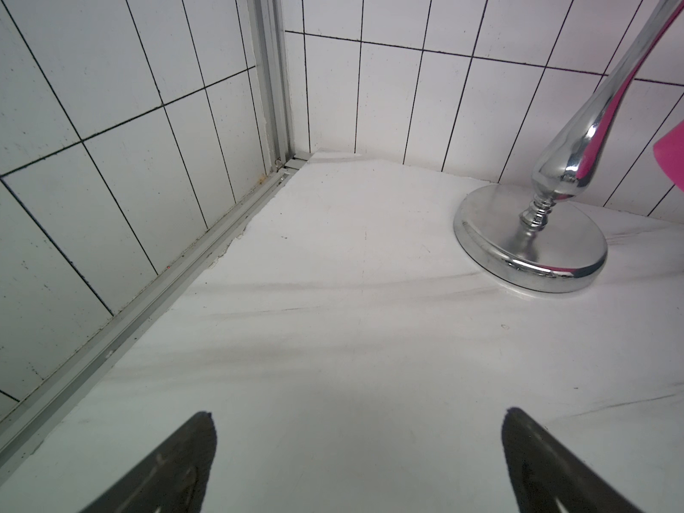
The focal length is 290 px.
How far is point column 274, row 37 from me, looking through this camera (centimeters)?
It's about 38.9 cm away.
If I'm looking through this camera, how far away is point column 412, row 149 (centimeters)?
Roughly 41.7 cm from the viewpoint.
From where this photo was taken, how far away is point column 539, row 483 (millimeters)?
73 mm.
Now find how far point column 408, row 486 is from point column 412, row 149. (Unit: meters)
0.376 m
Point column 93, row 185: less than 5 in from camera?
No
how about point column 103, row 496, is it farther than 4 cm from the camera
Yes
